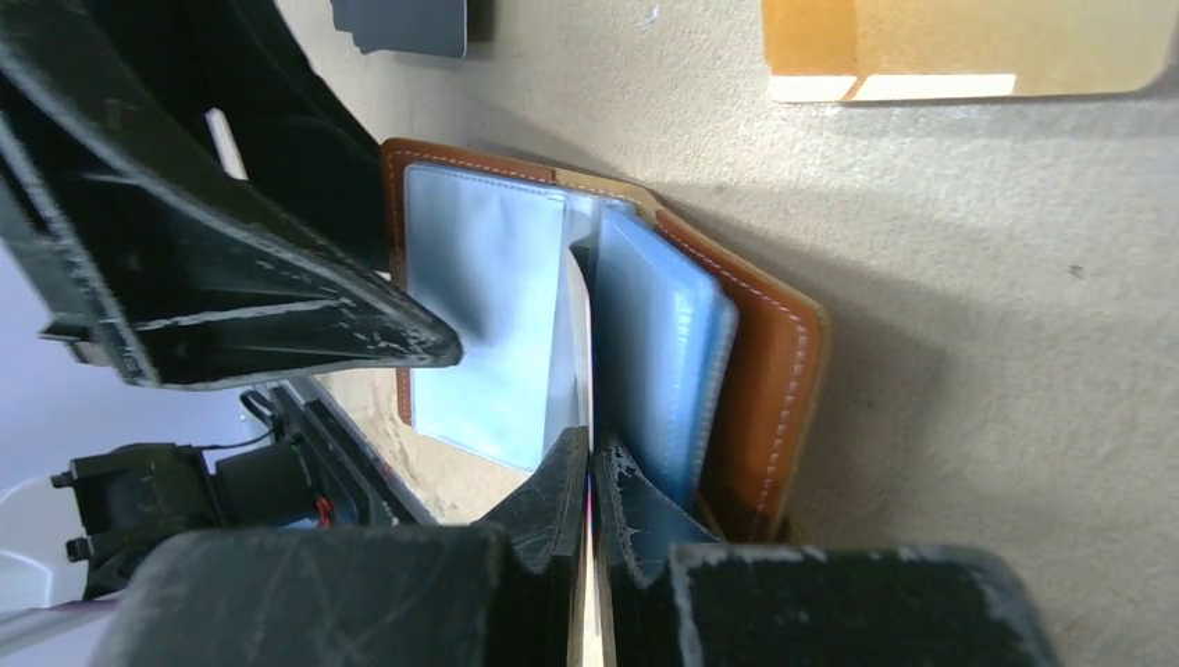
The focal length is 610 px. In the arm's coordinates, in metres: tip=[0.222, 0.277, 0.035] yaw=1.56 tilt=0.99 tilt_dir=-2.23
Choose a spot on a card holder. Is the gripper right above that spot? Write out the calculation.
Card holder: at (775, 367)
Spot straight below the gripper: (672, 419)
Error right in the picture ≈ 0.044 m
Error up in the picture ≈ 0.030 m
Picture right, in the arm's axes = (cos(yaw), sin(yaw)) = (cos(1.56), sin(1.56)) = (0.011, 1.000)
Picture up, in the arm's axes = (-sin(yaw), cos(yaw)) = (-1.000, 0.011)
Move = error right * picture right + error up * picture up = 0.044 * (0.011, 1.000) + 0.030 * (-1.000, 0.011) = (-0.030, 0.044) m
New position = tip + move = (0.222, 0.277) + (-0.030, 0.044) = (0.192, 0.321) m
Distance to move = sqrt((-0.030)^2 + 0.044^2) = 0.053 m
Lined up (within 0.02 m)? 0.053 >= 0.02, so no
